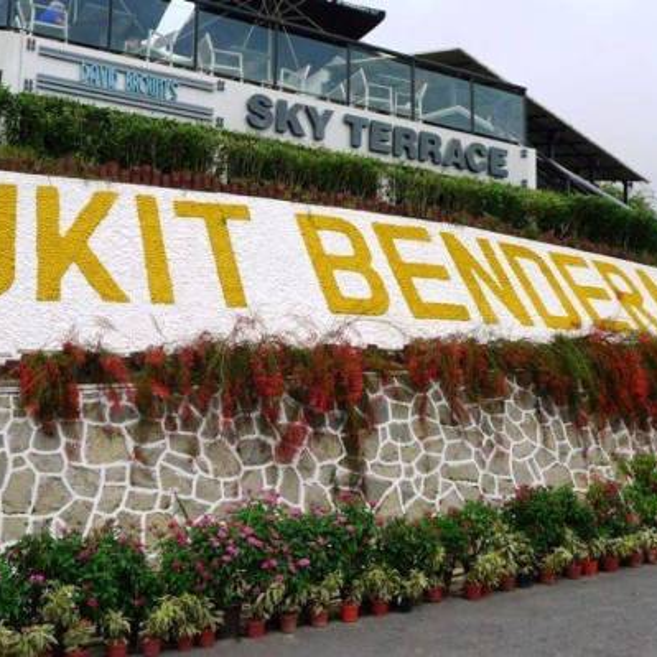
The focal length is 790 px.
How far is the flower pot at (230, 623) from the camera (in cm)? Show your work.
Opposite edges: (231, 606), (231, 636)
Physical size ≈ 26.7 cm
Size in pixels = 636 - 606 = 30 px
Depth = focal length · physical size / size in pixels = 790 · 26.7 / 30 = 703.1 cm
